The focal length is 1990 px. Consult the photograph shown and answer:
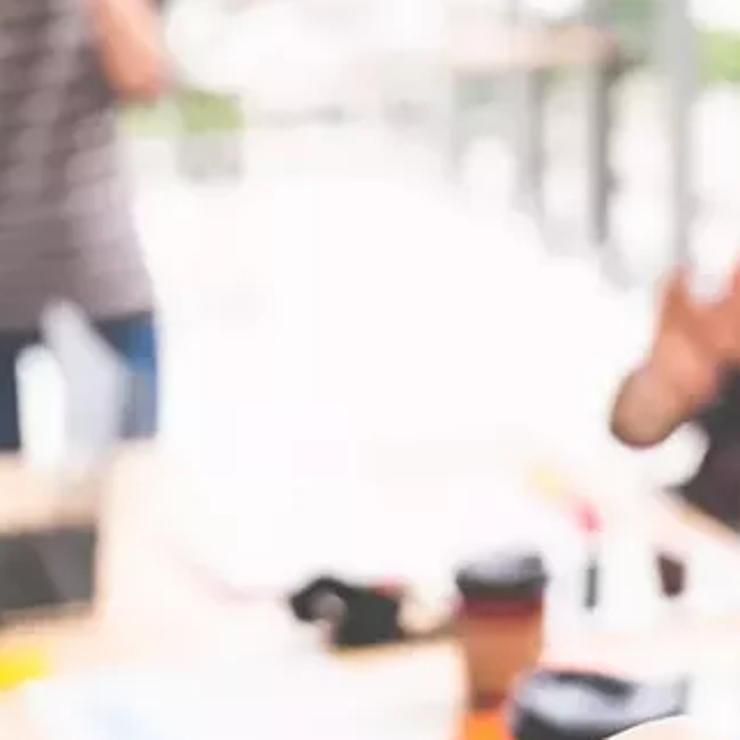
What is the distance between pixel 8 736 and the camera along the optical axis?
1.55 meters

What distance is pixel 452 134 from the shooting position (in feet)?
23.2

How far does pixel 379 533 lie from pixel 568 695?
62 cm

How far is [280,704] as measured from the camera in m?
1.59

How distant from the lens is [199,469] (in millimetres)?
2343

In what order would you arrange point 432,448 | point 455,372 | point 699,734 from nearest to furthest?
point 699,734
point 432,448
point 455,372

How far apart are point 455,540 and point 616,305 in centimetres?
355

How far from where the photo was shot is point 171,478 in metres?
2.32

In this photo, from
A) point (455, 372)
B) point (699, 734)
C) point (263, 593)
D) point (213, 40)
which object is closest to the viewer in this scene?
point (699, 734)

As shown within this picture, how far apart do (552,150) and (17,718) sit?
191 inches

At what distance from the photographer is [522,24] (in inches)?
244

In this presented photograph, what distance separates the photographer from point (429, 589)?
1.84 m

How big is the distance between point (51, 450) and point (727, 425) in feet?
2.75

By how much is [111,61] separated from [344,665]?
4.54 feet

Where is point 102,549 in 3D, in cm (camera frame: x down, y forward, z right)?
(19, 204, -28)

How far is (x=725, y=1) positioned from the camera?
4.80 meters

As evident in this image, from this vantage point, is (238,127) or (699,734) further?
(238,127)

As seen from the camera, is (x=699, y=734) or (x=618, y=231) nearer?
(x=699, y=734)

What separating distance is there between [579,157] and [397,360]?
1077 millimetres

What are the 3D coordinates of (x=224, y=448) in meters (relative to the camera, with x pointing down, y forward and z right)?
(0.10, 2.40, -0.18)

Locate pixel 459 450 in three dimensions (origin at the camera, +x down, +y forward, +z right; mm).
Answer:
(95, 2322, 105)

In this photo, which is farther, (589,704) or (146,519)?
(146,519)

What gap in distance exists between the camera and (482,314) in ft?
18.5
